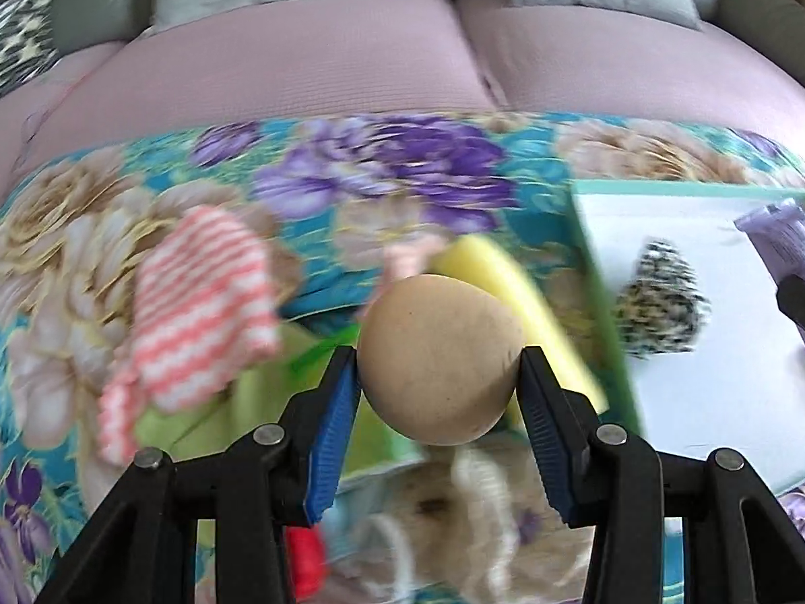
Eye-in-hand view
Q1. Would the centre of the photo get closer to the pink-and-white striped cloth at pixel (201, 321) if the pink-and-white striped cloth at pixel (201, 321) were nudged slightly rightward?
A1. yes

Q2. Placing a thin print of this photo face up on a lightbox and looking down, which side would the pink-and-white striped cloth at pixel (201, 321) appear on: left or right?
A2. left

